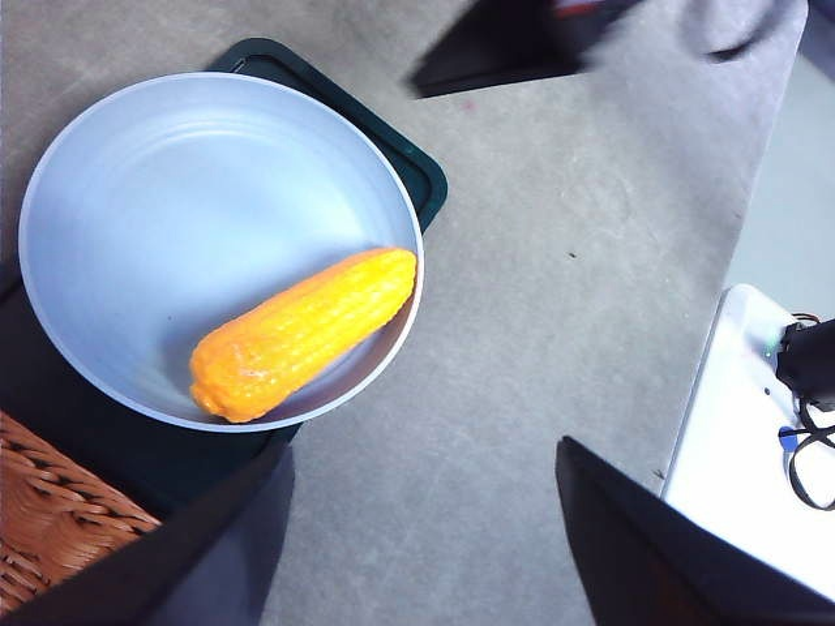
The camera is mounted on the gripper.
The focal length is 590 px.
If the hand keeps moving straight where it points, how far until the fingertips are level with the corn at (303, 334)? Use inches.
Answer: 6.1 in
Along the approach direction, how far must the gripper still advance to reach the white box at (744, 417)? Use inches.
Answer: 11.3 in
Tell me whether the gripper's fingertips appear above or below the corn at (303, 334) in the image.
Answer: Below
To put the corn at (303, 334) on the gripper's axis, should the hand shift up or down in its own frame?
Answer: Down
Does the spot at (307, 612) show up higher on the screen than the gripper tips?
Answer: No
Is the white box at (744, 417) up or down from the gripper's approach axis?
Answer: Down
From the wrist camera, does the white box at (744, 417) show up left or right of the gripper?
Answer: Right
